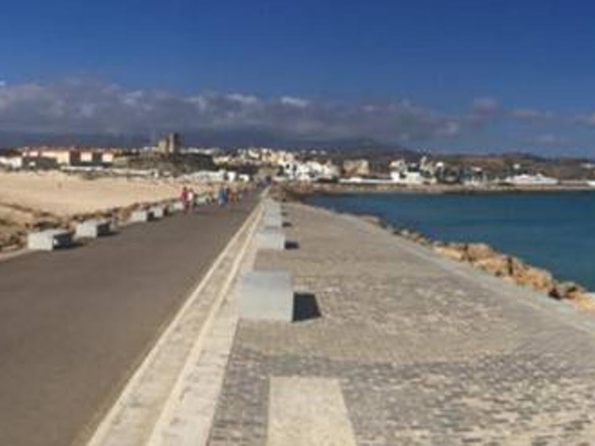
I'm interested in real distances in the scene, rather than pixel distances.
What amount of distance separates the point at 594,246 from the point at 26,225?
29.4m

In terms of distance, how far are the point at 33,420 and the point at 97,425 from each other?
0.46 metres

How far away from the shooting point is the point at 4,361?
367 inches

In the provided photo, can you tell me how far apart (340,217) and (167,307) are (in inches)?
1252

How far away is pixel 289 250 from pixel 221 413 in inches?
588

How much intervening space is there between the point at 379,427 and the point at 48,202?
186ft

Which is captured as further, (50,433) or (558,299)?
(558,299)

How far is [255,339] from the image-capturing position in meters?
10.6

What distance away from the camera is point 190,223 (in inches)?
1289

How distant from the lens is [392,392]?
8.51m

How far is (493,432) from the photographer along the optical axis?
24.2ft

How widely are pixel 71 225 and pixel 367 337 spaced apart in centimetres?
2262

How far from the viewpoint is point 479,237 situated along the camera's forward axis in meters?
57.9

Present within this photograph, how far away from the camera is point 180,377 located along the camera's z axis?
8.71 metres

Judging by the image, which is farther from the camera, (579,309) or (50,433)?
(579,309)

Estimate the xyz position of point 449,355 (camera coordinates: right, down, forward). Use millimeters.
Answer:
(1407, 1227, 10165)

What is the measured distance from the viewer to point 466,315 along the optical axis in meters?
12.9

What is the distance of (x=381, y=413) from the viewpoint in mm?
7839

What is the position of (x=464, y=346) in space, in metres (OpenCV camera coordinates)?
(1.63, 1.20, 10.68)

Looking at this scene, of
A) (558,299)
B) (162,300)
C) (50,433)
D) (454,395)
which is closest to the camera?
(50,433)

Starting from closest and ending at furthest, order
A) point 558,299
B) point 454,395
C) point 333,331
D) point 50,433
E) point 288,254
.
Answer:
point 50,433
point 454,395
point 333,331
point 558,299
point 288,254

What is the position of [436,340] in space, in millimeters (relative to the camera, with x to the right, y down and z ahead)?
(1391, 1178, 10970)

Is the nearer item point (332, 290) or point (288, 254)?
point (332, 290)
